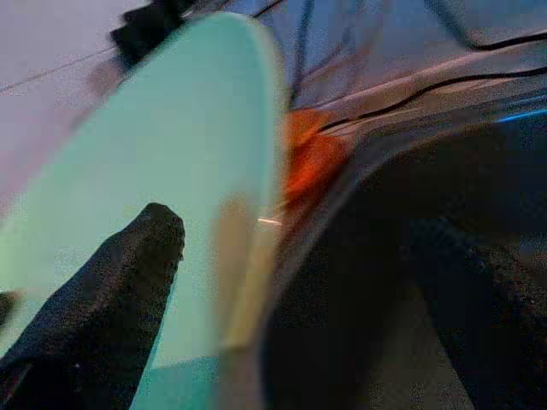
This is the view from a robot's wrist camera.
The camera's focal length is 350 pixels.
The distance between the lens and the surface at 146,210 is 9 cm.
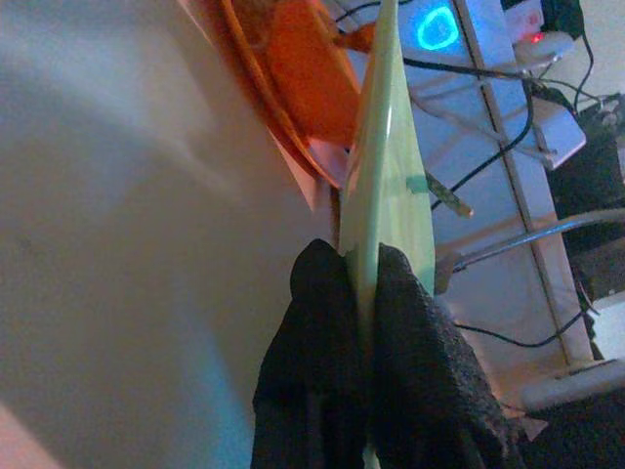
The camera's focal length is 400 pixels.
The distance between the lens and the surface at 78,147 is 11 cm.
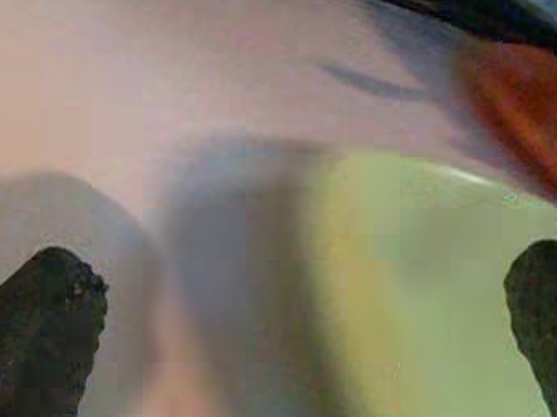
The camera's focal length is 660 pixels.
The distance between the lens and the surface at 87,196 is 16 cm.
